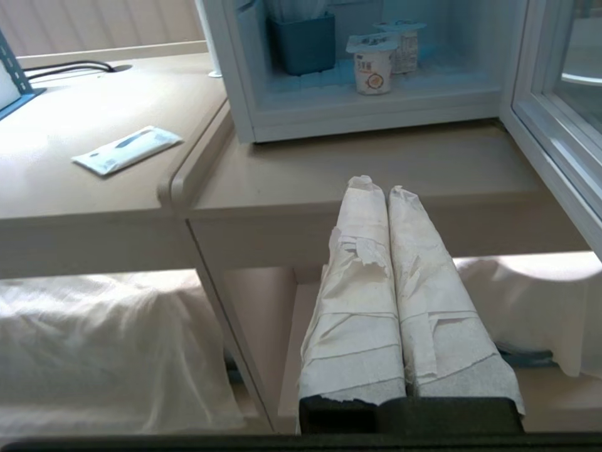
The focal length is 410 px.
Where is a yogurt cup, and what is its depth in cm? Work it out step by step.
Position in the image: (371, 48)
Endpoints: (372, 34), (372, 94)
Apparent size = 94 - 34 = 60 px
Actual size ≈ 7.3 cm
Distance from the camera = focal length * actual size / apparent size = 410 * 7.3 / 60 = 49.9 cm
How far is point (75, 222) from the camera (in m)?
0.472
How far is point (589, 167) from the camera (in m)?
0.345
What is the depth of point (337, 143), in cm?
54.7
